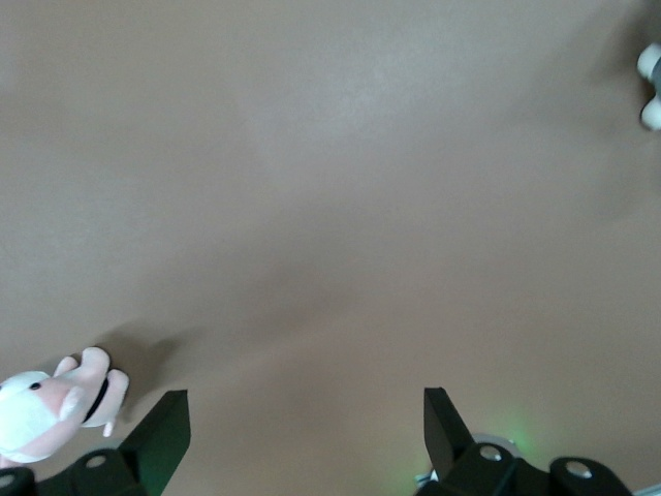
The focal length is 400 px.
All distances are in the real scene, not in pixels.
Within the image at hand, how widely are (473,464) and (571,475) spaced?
0.072ft

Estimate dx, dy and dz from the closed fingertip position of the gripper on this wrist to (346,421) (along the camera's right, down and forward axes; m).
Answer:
(0.034, 0.234, 0.519)

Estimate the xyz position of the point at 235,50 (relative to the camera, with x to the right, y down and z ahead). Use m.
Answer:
(-0.133, -0.274, 0.546)

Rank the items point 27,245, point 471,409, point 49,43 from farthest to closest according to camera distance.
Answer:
point 471,409 > point 27,245 > point 49,43

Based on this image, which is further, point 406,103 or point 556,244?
point 556,244

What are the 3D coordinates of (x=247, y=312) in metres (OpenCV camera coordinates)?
(-0.136, 0.100, 0.634)

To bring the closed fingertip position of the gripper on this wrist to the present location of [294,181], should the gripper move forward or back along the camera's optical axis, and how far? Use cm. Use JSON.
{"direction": "forward", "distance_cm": 42.4}

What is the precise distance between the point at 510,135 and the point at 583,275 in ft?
0.829

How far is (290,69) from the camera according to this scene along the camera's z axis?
55.3 centimetres

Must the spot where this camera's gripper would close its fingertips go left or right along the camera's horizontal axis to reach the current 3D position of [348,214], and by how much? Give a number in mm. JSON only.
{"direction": "right", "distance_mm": 34}

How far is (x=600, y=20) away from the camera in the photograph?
54.3cm

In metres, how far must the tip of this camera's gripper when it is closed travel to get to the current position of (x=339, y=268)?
0.457

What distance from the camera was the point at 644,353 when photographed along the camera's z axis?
660 mm

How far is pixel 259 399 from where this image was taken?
2.200 feet

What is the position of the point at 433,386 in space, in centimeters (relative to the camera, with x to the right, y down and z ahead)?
(16.8, 23.1, 66.9)

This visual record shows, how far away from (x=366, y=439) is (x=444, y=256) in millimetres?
348

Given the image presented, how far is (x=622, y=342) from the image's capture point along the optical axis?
0.655 meters

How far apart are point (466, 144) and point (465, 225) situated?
121 mm

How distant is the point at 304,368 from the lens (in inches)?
25.92

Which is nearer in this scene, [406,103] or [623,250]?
[406,103]

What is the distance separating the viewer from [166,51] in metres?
0.545

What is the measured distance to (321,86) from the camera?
55.8cm

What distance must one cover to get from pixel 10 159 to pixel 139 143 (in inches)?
7.51

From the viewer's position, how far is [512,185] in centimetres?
59.4

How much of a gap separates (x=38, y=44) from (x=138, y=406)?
0.564m

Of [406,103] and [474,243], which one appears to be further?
[474,243]

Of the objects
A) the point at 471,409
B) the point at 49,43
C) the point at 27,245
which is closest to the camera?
the point at 49,43
